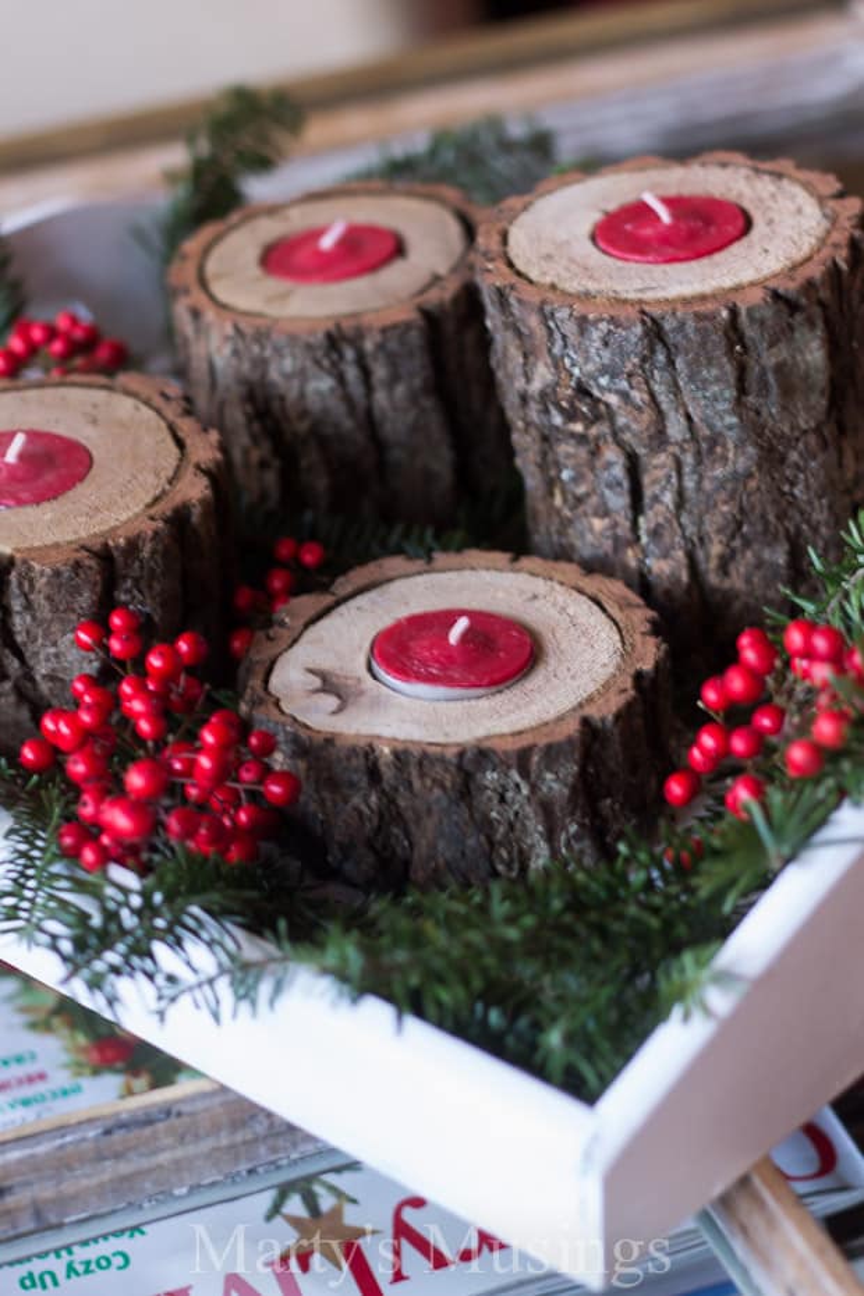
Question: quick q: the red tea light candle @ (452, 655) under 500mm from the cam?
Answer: no

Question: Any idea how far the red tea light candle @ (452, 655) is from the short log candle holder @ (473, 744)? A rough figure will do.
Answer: Roughly 29mm in a straight line.

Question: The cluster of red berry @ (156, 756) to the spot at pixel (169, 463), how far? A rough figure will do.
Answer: Somewhere around 85mm.

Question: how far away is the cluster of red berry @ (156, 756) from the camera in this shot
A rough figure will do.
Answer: The depth is 597mm.

